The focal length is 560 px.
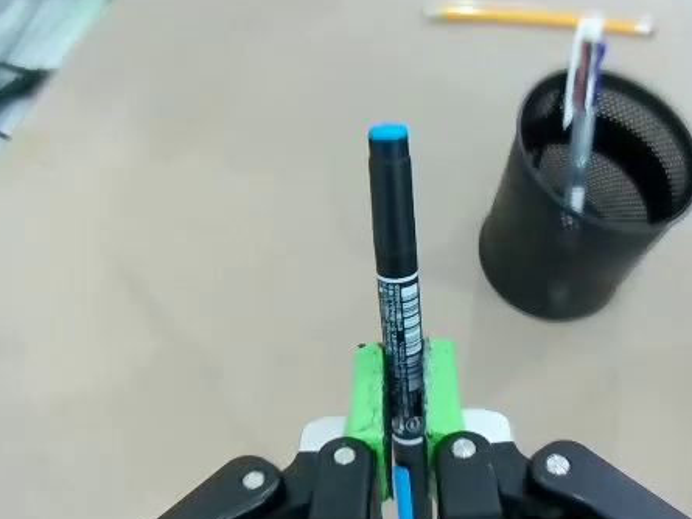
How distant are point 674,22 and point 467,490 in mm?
437

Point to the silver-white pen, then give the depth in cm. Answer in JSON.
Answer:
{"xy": [580, 103], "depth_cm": 22.0}

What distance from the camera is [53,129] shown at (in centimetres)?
35.7

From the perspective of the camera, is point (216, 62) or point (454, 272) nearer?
point (454, 272)

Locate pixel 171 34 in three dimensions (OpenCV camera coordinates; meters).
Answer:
(-0.133, -0.167, 0.388)

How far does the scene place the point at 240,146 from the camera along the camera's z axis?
0.34 metres

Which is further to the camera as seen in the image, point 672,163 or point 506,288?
point 506,288

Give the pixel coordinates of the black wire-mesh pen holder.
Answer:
(554,266)

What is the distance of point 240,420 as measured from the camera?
0.26 m

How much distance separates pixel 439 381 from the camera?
12.3 cm

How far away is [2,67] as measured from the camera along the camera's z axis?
591mm

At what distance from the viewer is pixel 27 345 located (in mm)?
289

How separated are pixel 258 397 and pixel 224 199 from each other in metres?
0.12

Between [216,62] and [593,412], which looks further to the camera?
[216,62]

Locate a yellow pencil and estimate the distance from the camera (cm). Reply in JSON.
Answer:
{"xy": [523, 17], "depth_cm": 37.0}

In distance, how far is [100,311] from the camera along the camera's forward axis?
11.61 inches

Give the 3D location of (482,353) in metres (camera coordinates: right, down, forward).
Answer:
(0.067, 0.047, 0.271)

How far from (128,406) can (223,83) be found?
0.21 meters

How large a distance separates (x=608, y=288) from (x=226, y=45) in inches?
11.71

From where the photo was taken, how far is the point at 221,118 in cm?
34.7

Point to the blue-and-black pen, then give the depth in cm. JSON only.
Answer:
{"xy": [392, 243], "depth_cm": 11.5}
